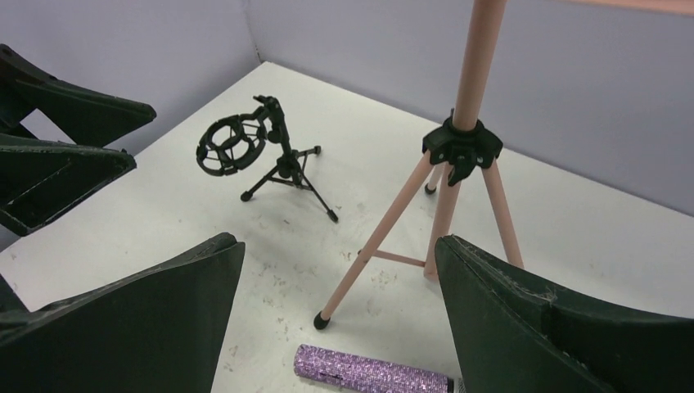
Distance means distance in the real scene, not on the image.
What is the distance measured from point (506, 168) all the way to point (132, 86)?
751mm

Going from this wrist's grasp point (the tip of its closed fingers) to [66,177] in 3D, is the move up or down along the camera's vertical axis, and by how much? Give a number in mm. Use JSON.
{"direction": "up", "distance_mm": 31}

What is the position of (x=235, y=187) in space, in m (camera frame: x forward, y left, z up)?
(0.669, 0.205, 0.017)

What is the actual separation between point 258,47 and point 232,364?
2.521ft

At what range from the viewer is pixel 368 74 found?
76.4cm

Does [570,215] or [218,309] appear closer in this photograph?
[218,309]

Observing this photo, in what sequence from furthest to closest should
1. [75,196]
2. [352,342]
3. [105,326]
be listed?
1. [352,342]
2. [75,196]
3. [105,326]

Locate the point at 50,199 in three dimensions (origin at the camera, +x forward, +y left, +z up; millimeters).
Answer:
(240, 201, -2)

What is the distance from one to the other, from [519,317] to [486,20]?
0.199 meters

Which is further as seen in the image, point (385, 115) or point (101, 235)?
point (385, 115)

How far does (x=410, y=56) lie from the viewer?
2.195 ft

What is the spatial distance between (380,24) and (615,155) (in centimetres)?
45.7

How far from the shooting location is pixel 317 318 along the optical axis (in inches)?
18.77

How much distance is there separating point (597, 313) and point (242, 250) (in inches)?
4.99

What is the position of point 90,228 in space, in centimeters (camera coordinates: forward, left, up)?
(63.6, 46.0, -6.0)

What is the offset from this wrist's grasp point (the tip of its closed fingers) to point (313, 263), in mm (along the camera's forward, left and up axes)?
(404, 44, -86)

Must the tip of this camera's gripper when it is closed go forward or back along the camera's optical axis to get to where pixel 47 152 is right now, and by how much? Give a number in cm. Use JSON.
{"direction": "forward", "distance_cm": 7.5}

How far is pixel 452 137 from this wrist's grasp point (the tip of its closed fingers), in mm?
175

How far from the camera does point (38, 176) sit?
229 mm

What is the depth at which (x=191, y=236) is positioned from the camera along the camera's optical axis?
60.7 cm

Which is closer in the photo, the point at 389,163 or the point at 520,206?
the point at 520,206

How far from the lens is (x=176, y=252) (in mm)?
587

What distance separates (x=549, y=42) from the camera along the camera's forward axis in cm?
50.7

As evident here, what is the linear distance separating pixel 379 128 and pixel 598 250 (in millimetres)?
432

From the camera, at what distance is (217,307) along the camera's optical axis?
121mm

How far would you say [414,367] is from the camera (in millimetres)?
447

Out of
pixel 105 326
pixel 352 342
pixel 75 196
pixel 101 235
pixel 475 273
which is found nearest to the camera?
pixel 105 326
